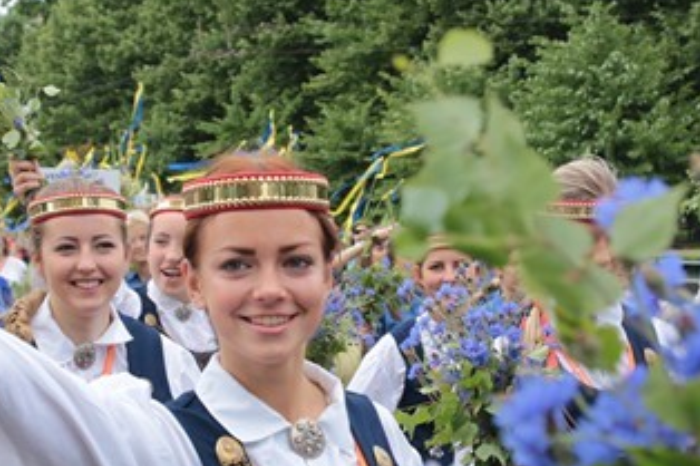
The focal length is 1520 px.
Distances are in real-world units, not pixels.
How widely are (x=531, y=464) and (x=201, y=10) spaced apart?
30219 millimetres

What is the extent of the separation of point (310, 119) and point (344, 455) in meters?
24.7

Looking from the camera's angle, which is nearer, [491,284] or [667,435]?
[667,435]

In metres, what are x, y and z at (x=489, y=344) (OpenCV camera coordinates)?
(0.39, 0.31, 4.25)

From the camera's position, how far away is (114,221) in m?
5.37

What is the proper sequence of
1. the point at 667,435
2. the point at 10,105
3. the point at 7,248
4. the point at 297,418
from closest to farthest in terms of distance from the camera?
the point at 667,435 → the point at 297,418 → the point at 10,105 → the point at 7,248

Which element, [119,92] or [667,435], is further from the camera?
[119,92]

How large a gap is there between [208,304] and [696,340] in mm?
2236

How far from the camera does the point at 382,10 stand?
2622cm

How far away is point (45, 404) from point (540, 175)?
156cm

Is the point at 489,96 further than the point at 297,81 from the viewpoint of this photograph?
No

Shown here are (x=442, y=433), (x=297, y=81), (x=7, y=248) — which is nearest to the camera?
(x=442, y=433)

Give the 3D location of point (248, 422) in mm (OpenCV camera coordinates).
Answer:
(-192, 357, 2859)

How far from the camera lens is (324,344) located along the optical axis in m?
7.01

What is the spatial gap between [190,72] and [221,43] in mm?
1306

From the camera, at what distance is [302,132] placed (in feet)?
91.4

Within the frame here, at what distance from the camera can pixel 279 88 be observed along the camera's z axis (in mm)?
28894

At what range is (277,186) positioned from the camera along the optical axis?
3.17 meters

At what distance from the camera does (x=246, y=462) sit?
275 cm

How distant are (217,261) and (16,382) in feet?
2.76

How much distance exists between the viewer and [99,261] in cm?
519

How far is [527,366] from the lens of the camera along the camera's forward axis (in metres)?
4.08

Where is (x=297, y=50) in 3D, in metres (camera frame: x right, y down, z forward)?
(-1.00, -3.47, 28.90)
